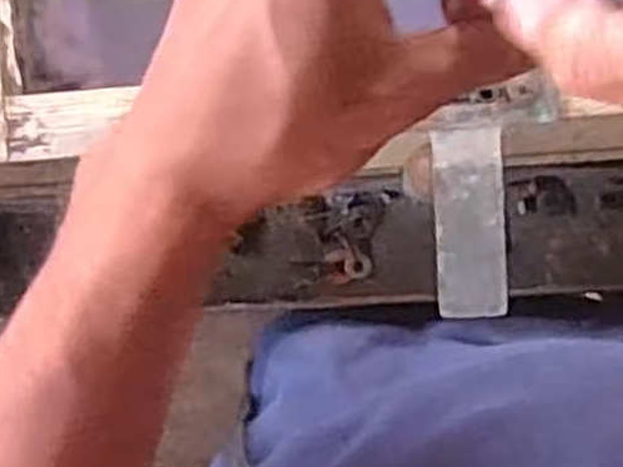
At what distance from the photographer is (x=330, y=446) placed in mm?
371

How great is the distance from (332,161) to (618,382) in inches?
5.86

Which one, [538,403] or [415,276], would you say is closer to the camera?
[538,403]

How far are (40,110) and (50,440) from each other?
22.2 cm

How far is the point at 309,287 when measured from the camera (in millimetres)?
520

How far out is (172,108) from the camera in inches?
10.83

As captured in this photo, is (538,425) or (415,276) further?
(415,276)

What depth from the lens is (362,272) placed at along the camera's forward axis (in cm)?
52.0

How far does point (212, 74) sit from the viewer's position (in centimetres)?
26.8

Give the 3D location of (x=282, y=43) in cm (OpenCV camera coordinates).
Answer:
(-0.8, -4.9, 25.9)

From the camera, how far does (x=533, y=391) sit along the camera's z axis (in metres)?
0.361

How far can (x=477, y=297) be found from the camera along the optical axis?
1.505ft

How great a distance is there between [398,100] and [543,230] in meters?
0.262

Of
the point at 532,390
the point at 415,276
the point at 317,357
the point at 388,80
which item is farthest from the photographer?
the point at 415,276

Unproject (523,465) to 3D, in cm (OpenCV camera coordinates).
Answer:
(6.7, 7.3, 31.9)

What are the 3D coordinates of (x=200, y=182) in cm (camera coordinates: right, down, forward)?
(-3.1, -1.4, 27.5)

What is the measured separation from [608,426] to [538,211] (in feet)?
0.665

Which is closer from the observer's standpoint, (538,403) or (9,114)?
(538,403)

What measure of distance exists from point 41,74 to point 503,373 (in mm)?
276

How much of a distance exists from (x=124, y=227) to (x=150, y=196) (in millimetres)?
12

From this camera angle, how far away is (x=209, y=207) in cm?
27.9

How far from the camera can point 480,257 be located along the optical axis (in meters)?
0.458

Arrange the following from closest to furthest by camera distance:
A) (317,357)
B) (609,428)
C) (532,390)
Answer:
(609,428), (532,390), (317,357)
